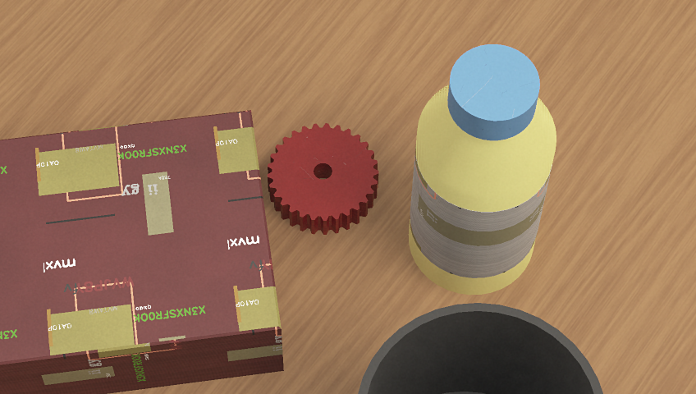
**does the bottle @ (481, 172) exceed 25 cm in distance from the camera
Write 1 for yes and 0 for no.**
1

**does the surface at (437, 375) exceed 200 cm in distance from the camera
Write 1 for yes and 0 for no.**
0

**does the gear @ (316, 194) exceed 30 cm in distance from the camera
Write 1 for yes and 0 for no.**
1

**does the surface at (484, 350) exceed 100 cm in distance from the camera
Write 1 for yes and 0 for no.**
0

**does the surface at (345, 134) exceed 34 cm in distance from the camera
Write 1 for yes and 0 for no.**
1

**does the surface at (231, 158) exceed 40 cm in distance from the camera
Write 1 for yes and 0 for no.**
1

